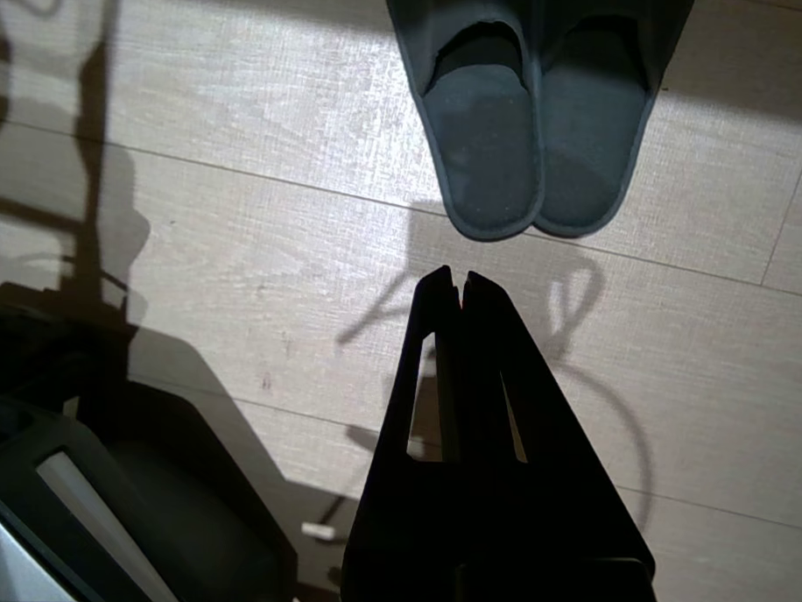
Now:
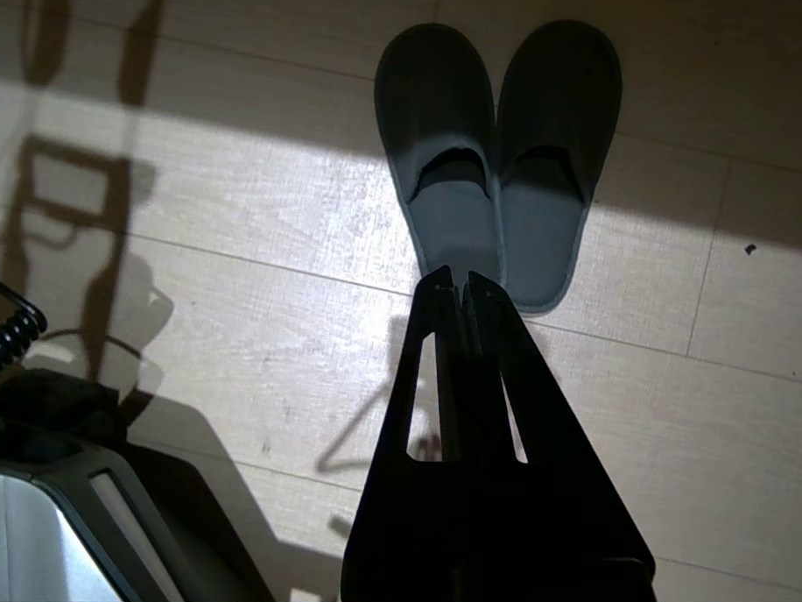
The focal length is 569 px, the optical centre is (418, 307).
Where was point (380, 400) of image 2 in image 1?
[392, 333]
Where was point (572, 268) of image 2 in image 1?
[627, 178]
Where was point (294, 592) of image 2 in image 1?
[305, 526]
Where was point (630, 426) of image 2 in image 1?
[684, 366]
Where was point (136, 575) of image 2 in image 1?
[95, 574]
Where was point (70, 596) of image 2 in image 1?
[17, 596]
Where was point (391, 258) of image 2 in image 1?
[403, 165]
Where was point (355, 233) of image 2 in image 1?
[357, 134]
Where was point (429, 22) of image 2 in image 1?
out of view
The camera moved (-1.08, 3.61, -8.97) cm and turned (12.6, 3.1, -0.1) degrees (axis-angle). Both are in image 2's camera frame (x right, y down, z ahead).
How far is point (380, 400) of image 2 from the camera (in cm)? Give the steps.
Same point in image 1: (392, 333)
Lens distortion: small
With the camera's turn undone = (392, 333) rotated by (-12.6, -3.1, 0.1) degrees = (359, 462)
Disparity in y = 462 - 400 = 62 px
Pixels from centre = 462 - 307 = 155 px
Depth = (focal length * move down - pixels from centre * move ahead) / disparity = (569 * 3.61 - 155 * (-8.97)) / 62 = (2054.09 - (-1390.35)) / 62 = 3444.44 / 62 = 55.6 cm
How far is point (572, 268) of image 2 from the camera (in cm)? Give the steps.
Same point in image 1: (627, 178)
Lens distortion: small
With the camera's turn undone = (627, 178) rotated by (-12.6, -3.1, 0.1) degrees = (588, 307)
Disparity in y = 307 - 268 = 39 px
Pixels from centre = 307 - 307 = 0 px
Depth = (focal length * move down - pixels from centre * move ahead) / disparity = (569 * 3.61 - 0 * (-8.97)) / 39 = (2054.09 - 0) / 39 = 2054.09 / 39 = 52.7 cm
